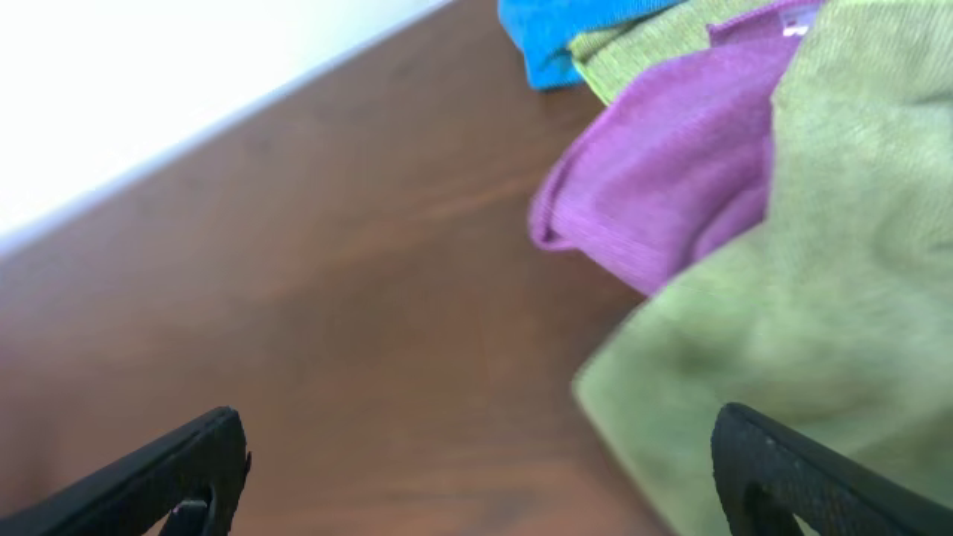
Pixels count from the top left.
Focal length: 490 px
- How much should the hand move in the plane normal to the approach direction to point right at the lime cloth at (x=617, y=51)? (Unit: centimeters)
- Move the gripper 9.3 cm right and 6.8 cm up.
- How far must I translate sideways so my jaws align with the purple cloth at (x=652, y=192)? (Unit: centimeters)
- It's 8.8 cm right.
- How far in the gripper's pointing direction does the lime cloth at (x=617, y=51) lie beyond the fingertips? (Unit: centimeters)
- Roughly 27.3 cm.
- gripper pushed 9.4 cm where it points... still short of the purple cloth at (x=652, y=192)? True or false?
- True.
